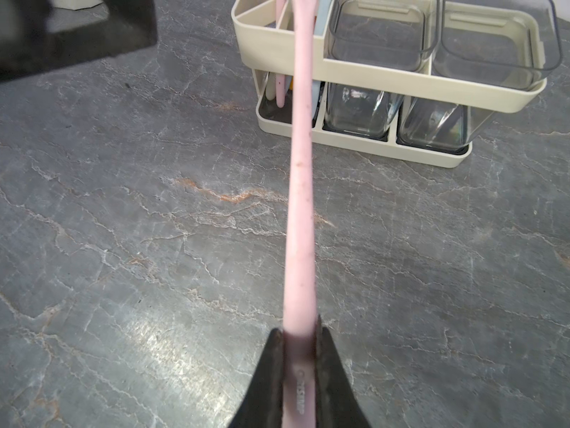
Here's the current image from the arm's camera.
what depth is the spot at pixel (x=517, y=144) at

Around 250 mm.

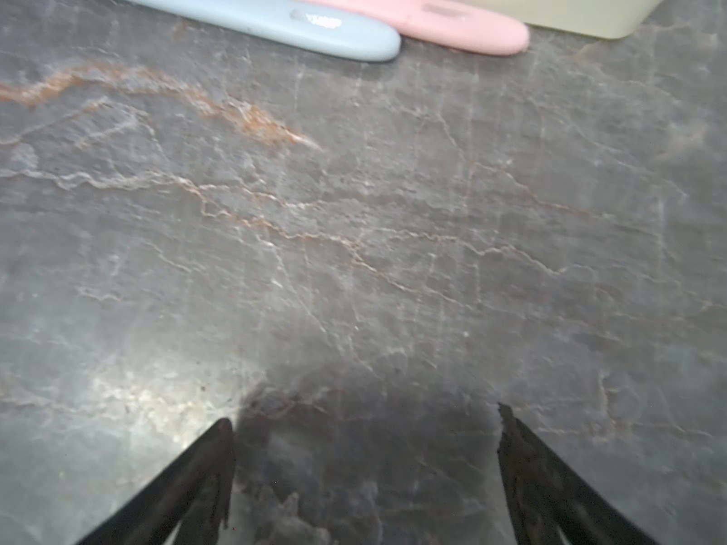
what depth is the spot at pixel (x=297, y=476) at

Around 101 mm.

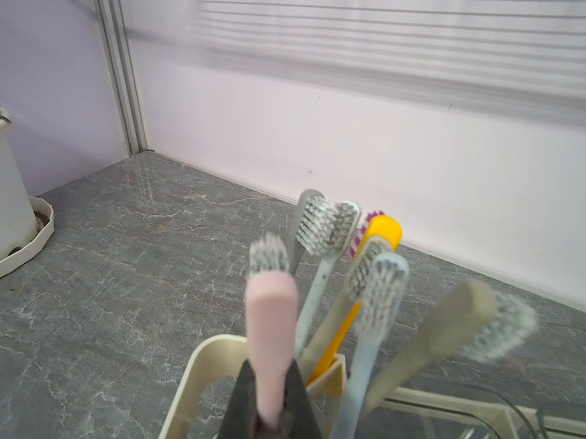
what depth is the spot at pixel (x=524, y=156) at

Around 329 mm.

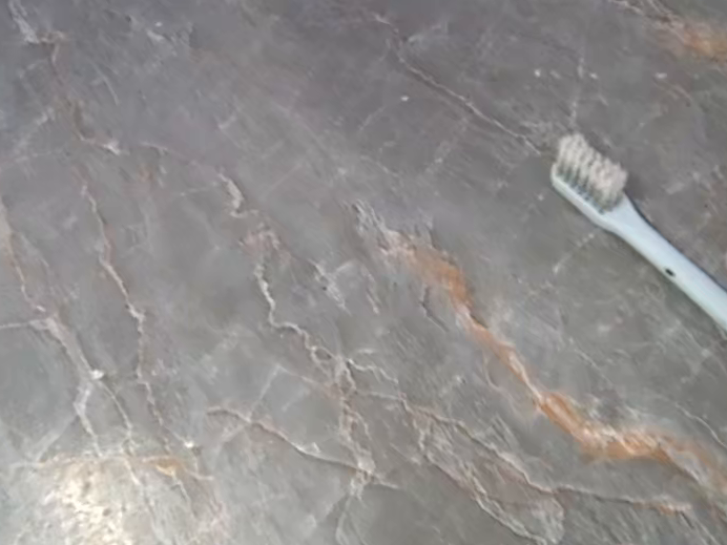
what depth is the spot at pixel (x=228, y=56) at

Around 233 mm.

